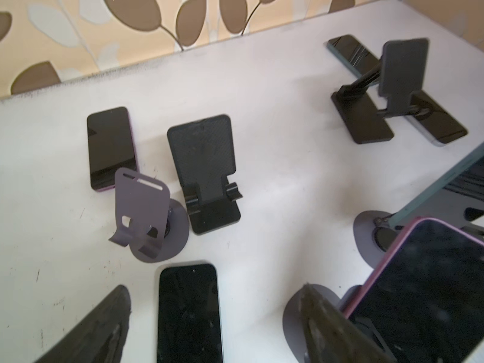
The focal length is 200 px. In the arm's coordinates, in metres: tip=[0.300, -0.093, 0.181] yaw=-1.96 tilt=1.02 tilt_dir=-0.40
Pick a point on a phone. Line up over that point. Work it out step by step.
Phone: pixel (189, 318)
Going straight down, the gripper lands at: (213, 304)
Error right in the picture ≈ -0.027 m
Error up in the picture ≈ -0.012 m
Picture right, in the arm's axes = (cos(yaw), sin(yaw)) = (cos(-1.96), sin(-1.96)) = (-0.379, -0.925)
Picture up, in the arm's axes = (-sin(yaw), cos(yaw)) = (0.925, -0.379)
Move = error right × picture right + error up × picture up = -0.027 × (-0.379, -0.925) + (-0.012) × (0.925, -0.379) = (-0.001, 0.030) m
New position = tip + move = (0.300, -0.093) + (-0.001, 0.030) = (0.299, -0.063) m
Length of the move = √((-0.001)² + 0.030²) = 0.030 m
Lined up already (within 0.02 m)? 0.030 ≥ 0.02, so no
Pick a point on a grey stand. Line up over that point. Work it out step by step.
Grey stand: pixel (155, 233)
Going straight down, the gripper lands at: (213, 304)
Error right in the picture ≈ -0.066 m
Error up in the picture ≈ 0.064 m
Picture right, in the arm's axes = (cos(yaw), sin(yaw)) = (cos(-1.96), sin(-1.96)) = (-0.379, -0.925)
Picture up, in the arm's axes = (-sin(yaw), cos(yaw)) = (0.925, -0.379)
Move = error right × picture right + error up × picture up = -0.066 × (-0.379, -0.925) + 0.064 × (0.925, -0.379) = (0.084, 0.037) m
New position = tip + move = (0.300, -0.093) + (0.084, 0.037) = (0.384, -0.056) m
Length of the move = √(0.084² + 0.037²) = 0.092 m
Lined up already (within 0.02 m)? 0.092 ≥ 0.02, so no
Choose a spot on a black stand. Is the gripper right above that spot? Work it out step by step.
Black stand: pixel (399, 71)
Going straight down, the gripper lands at: (213, 304)
Error right in the picture ≈ 0.262 m
Error up in the picture ≈ 0.266 m
Picture right, in the arm's axes = (cos(yaw), sin(yaw)) = (cos(-1.96), sin(-1.96)) = (-0.379, -0.925)
Picture up, in the arm's axes = (-sin(yaw), cos(yaw)) = (0.925, -0.379)
Move = error right × picture right + error up × picture up = 0.262 × (-0.379, -0.925) + 0.266 × (0.925, -0.379) = (0.147, -0.343) m
New position = tip + move = (0.300, -0.093) + (0.147, -0.343) = (0.447, -0.436) m
Length of the move = √(0.147² + (-0.343)²) = 0.373 m
Lined up (within 0.02 m)? 0.373 ≥ 0.02, so no
